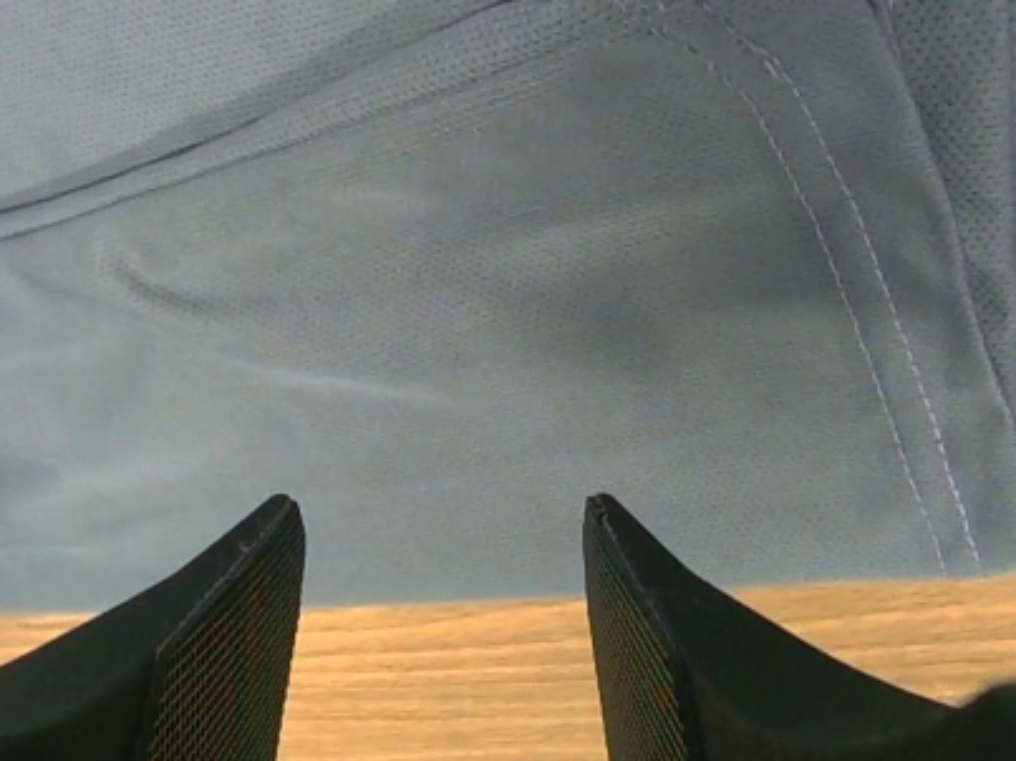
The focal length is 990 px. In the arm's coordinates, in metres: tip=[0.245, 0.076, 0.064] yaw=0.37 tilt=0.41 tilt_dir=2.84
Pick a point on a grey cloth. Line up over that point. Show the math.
Grey cloth: at (439, 160)
Where the gripper would land: (532, 335)
Gap right in the image ≈ -0.017 m
Gap up in the image ≈ 0.034 m
Image right, in the arm's axes = (cos(yaw), sin(yaw)) = (cos(0.37), sin(0.37)) = (0.932, 0.362)
Image up, in the arm's axes = (-sin(yaw), cos(yaw)) = (-0.362, 0.932)
Move = gap right × image right + gap up × image up = -0.017 × (0.932, 0.362) + 0.034 × (-0.362, 0.932) = (-0.028, 0.026) m
Target = tip + move = (0.245, 0.076) + (-0.028, 0.026) = (0.217, 0.102) m
Length of the move = √((-0.028)² + 0.026²) = 0.038 m
Lined up to begin with (within 0.02 m)? 0.038 ≥ 0.02, so no
